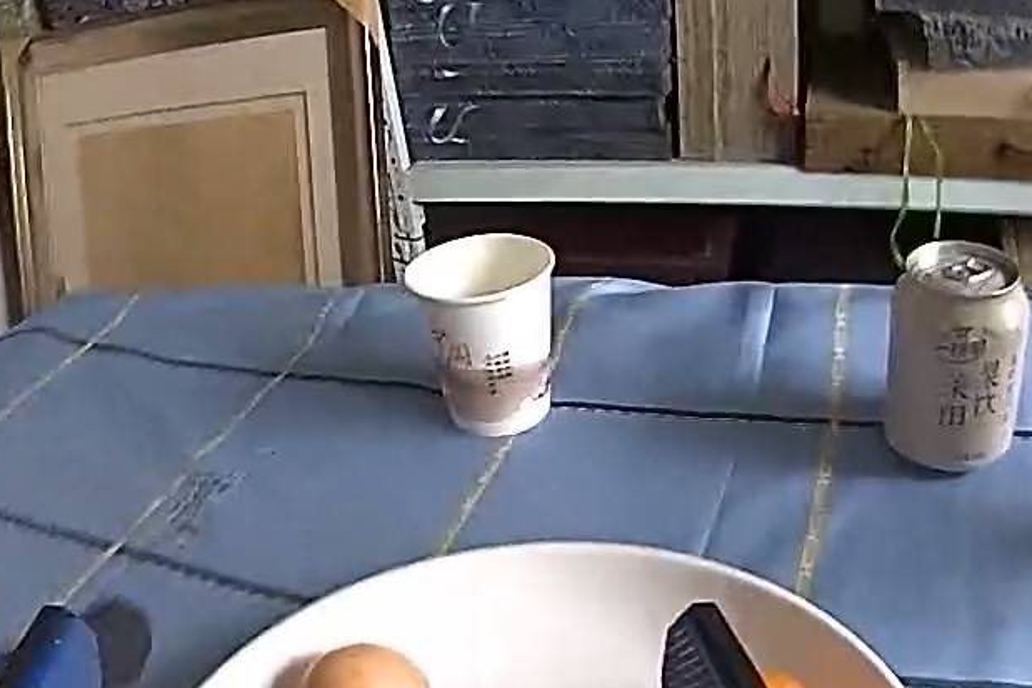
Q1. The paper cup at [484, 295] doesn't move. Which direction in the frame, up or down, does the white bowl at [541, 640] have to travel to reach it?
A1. up

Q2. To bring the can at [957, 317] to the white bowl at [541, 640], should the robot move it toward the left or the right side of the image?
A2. left

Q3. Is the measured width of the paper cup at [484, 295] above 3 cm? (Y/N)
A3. Y

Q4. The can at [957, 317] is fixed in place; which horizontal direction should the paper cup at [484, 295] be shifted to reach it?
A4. right

